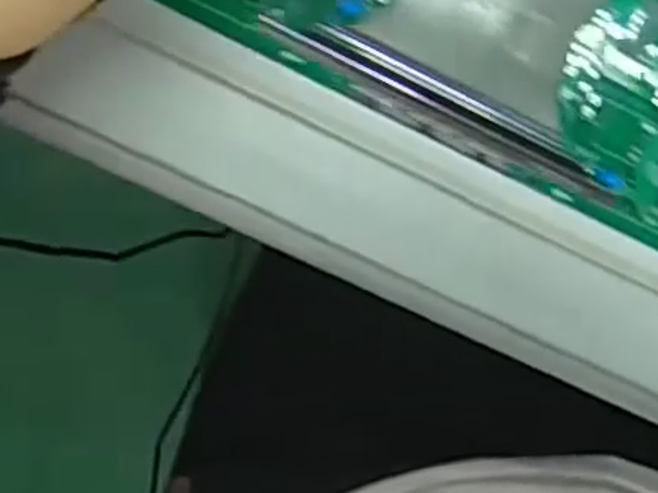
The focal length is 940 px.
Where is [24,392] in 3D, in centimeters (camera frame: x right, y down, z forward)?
(-30.7, 14.9, 104.9)

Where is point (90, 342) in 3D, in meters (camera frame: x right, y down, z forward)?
(-0.245, 0.100, 1.053)

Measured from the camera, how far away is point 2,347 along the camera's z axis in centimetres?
103.6

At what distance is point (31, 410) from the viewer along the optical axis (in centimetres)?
105.2

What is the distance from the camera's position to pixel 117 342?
1.05m

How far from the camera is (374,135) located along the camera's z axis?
27.9 cm

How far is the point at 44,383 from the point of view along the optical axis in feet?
3.45

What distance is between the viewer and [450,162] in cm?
28.0

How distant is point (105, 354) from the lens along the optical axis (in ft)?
3.46

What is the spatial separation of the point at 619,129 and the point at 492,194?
0.144 ft

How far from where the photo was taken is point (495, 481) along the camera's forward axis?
41.4 centimetres

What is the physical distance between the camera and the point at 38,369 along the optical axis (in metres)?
1.05

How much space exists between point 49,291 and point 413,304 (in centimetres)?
81.4

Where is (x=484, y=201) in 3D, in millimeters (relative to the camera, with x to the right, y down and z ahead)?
(48, -14, 282)
